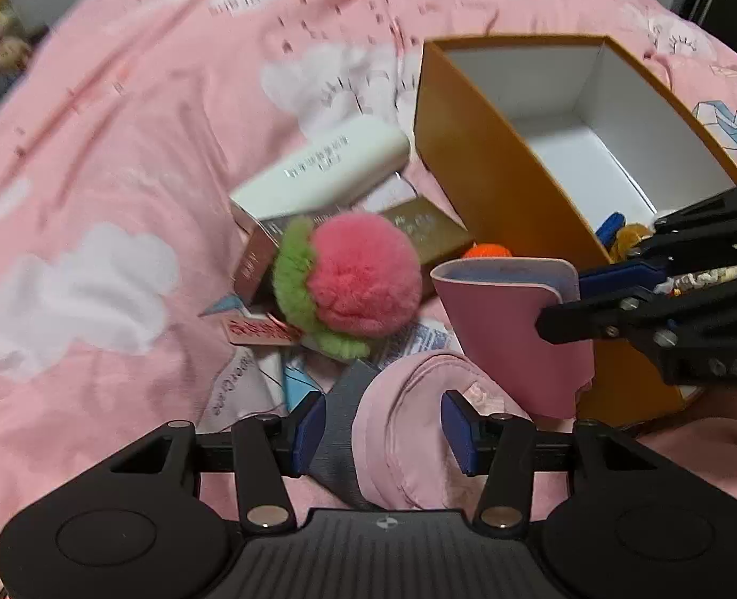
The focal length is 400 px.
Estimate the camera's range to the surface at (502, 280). 18.6 centimeters
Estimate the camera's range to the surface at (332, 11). 46.4 centimeters
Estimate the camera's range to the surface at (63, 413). 13.9 centimeters
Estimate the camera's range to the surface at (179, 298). 20.6 centimeters
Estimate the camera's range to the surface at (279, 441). 9.7 centimeters
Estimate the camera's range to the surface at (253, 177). 30.2 centimeters
